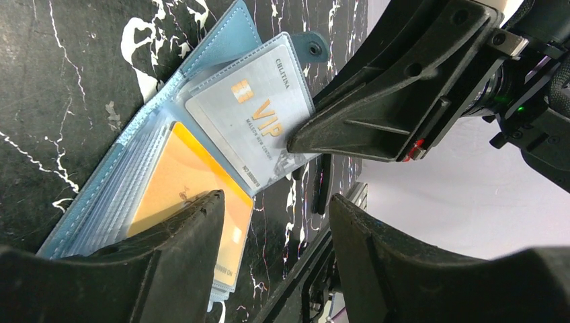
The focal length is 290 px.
what depth is the surface at x=552, y=141 at
Tell me briefly. 20.1 cm from the camera.
Range to the surface at x=148, y=118? Tell me briefly. Depth: 12.7 cm.
Is the distance from the camera to the surface at x=84, y=218 greater than the distance to the surface at x=215, y=225? (Y/N) N.
the depth at the surface at x=22, y=63? Tell me briefly. About 8.7 cm from the camera.
What's the z-distance of the surface at x=32, y=115 from the camera? Tell me briefly. About 9.0 cm.
Estimate the camera's range to the surface at x=229, y=88. Tell me briefly. Depth: 13.9 cm.
The surface at x=32, y=115 to the surface at x=22, y=63, how far? Tell me briefly. Around 1.5 cm.
